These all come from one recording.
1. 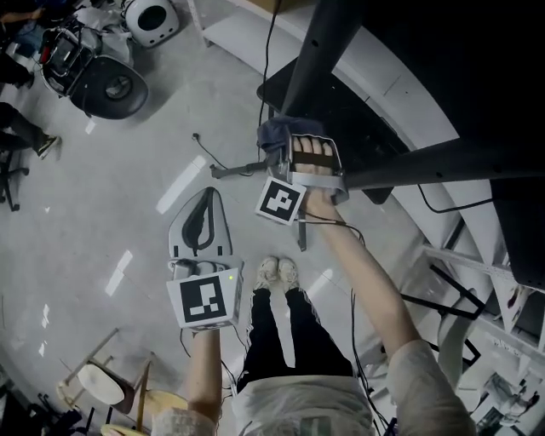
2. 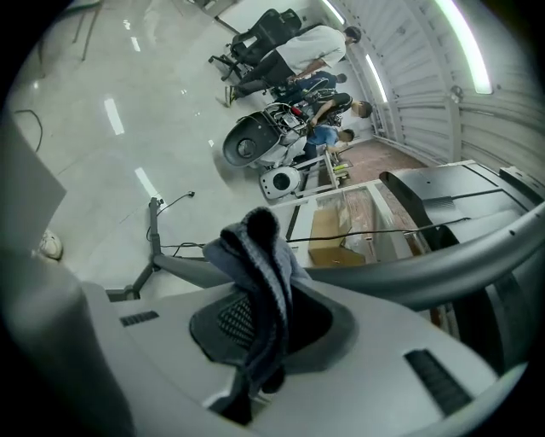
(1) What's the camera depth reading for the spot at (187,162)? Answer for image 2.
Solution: 80.9 cm.
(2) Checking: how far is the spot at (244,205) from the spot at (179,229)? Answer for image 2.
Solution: 63.9 cm.
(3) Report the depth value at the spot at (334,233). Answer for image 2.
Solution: 59.0 cm.
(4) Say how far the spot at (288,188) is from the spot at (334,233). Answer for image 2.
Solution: 87.8 cm.
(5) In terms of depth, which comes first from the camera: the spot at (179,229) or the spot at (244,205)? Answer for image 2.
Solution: The spot at (179,229).
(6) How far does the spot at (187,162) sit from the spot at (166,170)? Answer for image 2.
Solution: 19.0 cm.
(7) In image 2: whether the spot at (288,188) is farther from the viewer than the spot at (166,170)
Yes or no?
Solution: Yes.
